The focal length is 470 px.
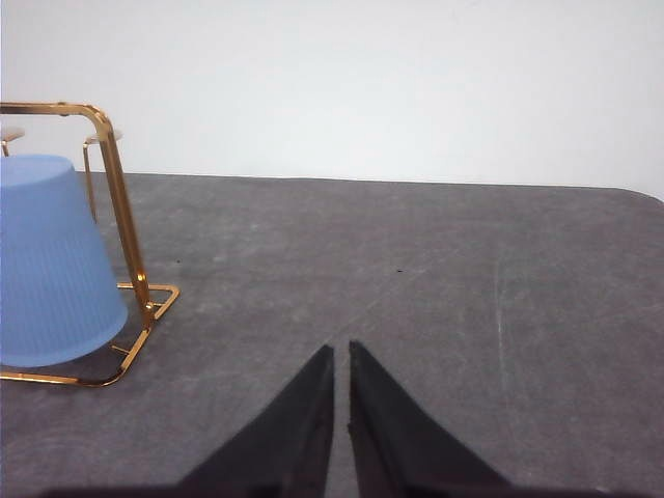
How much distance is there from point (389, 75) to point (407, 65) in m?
0.03

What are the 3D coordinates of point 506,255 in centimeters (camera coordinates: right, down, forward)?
(17.6, 0.8, 49.8)

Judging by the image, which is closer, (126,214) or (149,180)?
(126,214)

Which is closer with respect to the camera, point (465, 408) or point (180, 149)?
point (465, 408)

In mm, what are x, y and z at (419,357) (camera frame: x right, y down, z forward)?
(58, 81, 346)

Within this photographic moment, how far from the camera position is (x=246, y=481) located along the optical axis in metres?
0.07

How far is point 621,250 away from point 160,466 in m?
0.49

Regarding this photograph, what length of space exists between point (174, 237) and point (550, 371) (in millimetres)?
401

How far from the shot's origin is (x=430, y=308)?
1.327ft

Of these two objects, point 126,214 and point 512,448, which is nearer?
point 512,448

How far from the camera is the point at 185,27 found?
0.65m

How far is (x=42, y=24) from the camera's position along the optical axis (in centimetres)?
65.9

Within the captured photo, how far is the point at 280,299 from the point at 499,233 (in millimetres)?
280

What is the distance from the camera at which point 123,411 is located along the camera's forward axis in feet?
0.97

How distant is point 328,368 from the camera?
0.359ft

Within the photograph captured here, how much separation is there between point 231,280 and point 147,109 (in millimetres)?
397

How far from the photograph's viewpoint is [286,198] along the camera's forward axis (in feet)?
2.12

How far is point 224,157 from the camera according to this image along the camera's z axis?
0.73m

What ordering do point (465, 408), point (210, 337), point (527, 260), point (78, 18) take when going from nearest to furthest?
point (465, 408), point (210, 337), point (527, 260), point (78, 18)

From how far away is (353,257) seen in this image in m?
0.49

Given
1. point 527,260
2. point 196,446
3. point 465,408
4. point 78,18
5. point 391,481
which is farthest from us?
point 78,18

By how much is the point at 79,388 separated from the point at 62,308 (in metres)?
0.07

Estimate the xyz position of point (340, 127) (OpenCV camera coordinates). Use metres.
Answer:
(0.000, -0.179, 0.695)
